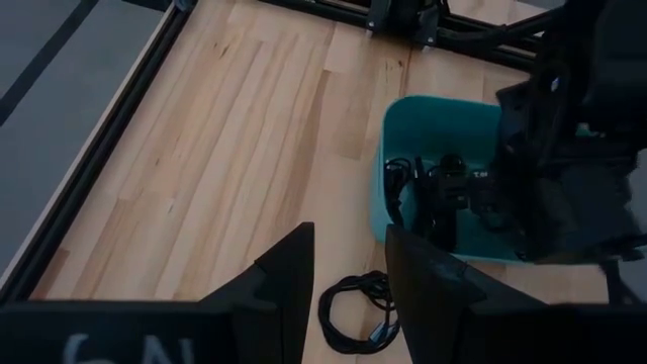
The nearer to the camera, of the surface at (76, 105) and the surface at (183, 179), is the surface at (183, 179).
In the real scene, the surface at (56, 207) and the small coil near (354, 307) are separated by 39.3cm, point to point.
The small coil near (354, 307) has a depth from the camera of 41.1cm.
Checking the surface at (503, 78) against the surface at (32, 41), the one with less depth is the surface at (503, 78).
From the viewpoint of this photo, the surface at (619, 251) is 23.1cm away.
